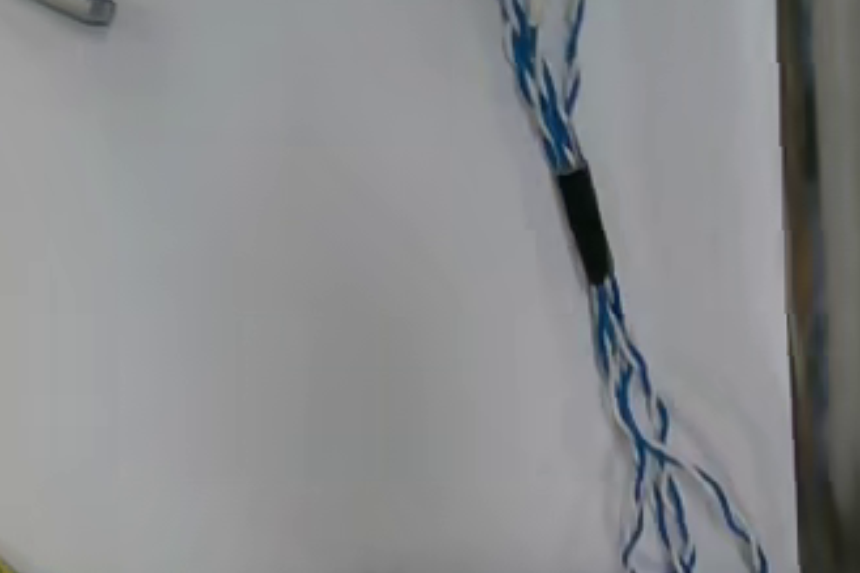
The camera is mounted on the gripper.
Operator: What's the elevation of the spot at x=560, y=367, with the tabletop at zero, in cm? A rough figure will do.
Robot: 0 cm.
